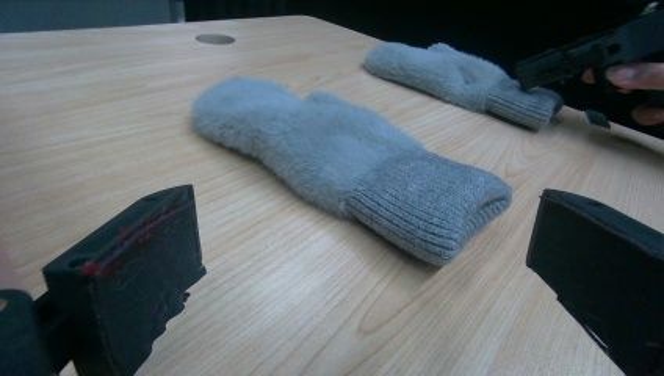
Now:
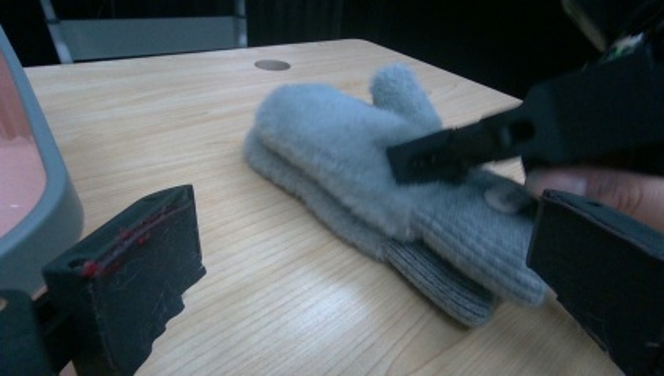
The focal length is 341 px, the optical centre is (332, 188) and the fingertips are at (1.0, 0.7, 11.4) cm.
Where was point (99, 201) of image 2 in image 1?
[18, 178]
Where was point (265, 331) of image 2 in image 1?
[226, 297]
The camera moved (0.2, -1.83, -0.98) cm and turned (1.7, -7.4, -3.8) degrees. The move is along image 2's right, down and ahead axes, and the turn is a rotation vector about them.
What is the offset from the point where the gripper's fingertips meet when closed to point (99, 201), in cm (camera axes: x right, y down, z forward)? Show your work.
Match in image 1: (18, 178)
Lens distortion: small
Without the rotation = (18, 178) rotated by (-1.7, 7.4, 3.8) degrees = (92, 171)
Parallax in y = 171 - 201 = -30 px
Pixels from centre = 171 - 188 = -17 px
Depth = (focal length * move down - pixels from centre * move ahead) / parallax = (341 * (-1.83) - (-17) * (-0.98)) / (-30) = (-624.03 - 16.66) / (-30) = -640.69 / (-30) = 21.4 cm
Right of the camera ≈ -14.8 cm
Down from the camera ≈ 0.8 cm
Offset = (right, down, depth) - fingertips = (-14.8, 0.8, 21.4) - (1.0, 0.7, 11.4) = (-15.8, 0.1, 10.0) cm
Between the fingers? no
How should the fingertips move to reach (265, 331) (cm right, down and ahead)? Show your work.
Match in image 1: (226, 297)
Lens distortion: small
Without the rotation = (226, 297) rotated by (-1.7, 7.4, 3.8) degrees = (265, 299)
Parallax in y = 299 - 331 = -32 px
Pixels from centre = 299 - 188 = 111 px
Depth = (focal length * move down - pixels from centre * move ahead) / parallax = (341 * (-1.83) - 111 * (-0.98)) / (-32) = (-624.03 - (-108.78)) / (-32) = -515.25 / (-32) = 16.1 cm
Right of the camera = (x - centre x) * depth / focal length = (265 - 332) * 16.1 / 341 = -3.2 cm
Down from the camera = (y - centre y) * depth / focal length = (331 - 188) * 16.1 / 341 = 6.8 cm
Offset = (right, down, depth) - fingertips = (-3.2, 6.8, 16.1) - (1.0, 0.7, 11.4) = (-4.2, 6.1, 4.7) cm
Between the fingers? no
